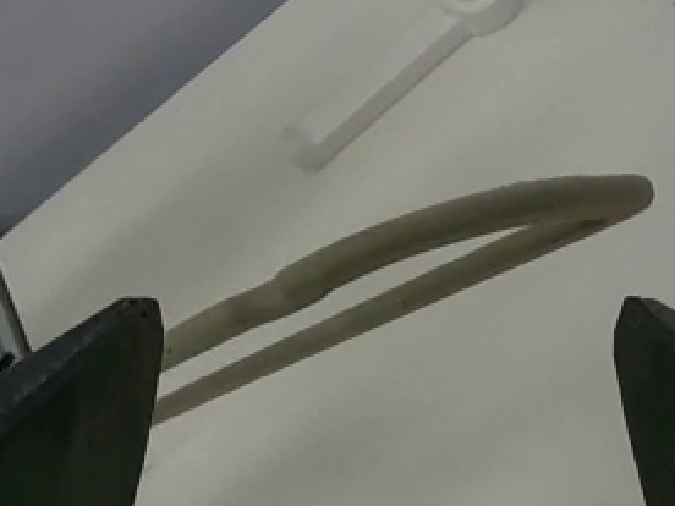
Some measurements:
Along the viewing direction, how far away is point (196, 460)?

From the viewpoint of this photo, point (196, 460) is 25.0 inches away.

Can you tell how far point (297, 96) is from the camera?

The camera depth at point (297, 96) is 29.4 inches.

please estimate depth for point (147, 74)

Point (147, 74) sits 32.8 inches from the camera.

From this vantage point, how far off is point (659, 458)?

From where the picture was taken, point (659, 458) is about 4.9 inches away.

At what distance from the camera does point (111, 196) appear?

Seen from the camera, point (111, 196) lies at a depth of 31.1 inches.

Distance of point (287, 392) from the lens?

Looking through the camera, point (287, 392) is about 24.7 inches away.

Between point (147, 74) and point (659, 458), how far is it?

In the real scene, point (659, 458) and point (147, 74) are separated by 29.9 inches, point to point.

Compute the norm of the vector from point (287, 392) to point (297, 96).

The 3D distance between point (287, 392) and point (297, 96) comes to 9.6 inches.

